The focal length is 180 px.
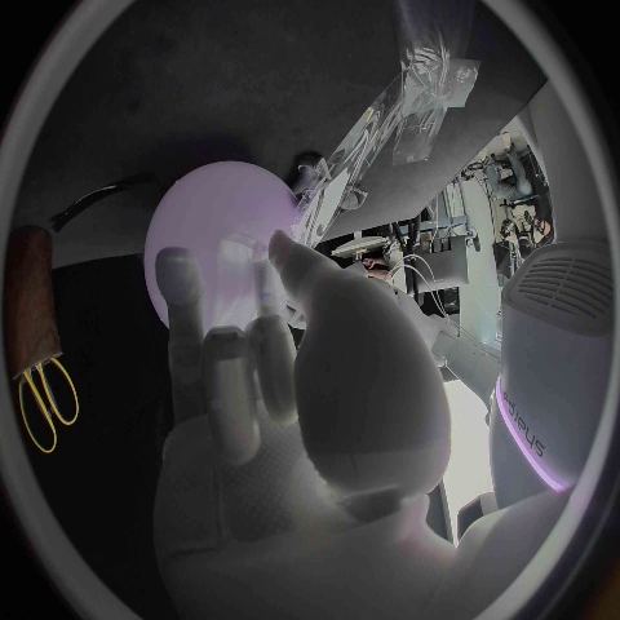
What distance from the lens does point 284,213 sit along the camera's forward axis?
0.435 ft

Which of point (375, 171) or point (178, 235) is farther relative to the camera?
point (375, 171)

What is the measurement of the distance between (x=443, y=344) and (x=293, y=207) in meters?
0.541

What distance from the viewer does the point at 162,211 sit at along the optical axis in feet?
0.374

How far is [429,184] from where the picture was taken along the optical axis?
0.283 metres

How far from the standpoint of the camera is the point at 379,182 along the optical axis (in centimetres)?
27.7

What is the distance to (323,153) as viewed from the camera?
17.7 cm

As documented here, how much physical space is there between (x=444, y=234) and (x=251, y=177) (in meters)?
1.534

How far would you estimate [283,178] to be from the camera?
211 mm

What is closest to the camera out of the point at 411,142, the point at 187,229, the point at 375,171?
the point at 187,229

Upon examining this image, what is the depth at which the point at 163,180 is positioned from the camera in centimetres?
12.7

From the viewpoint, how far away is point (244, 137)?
0.126m

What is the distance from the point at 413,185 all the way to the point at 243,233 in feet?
1.200

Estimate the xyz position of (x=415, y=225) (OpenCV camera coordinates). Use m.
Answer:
(0.487, -0.300, 0.653)

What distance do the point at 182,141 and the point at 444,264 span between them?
5.071ft

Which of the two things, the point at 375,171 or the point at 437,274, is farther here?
the point at 437,274

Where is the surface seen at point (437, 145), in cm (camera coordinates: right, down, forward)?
(18.9, -18.9, 16.4)

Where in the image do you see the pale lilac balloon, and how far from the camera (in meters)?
[207, 221], 0.116 meters
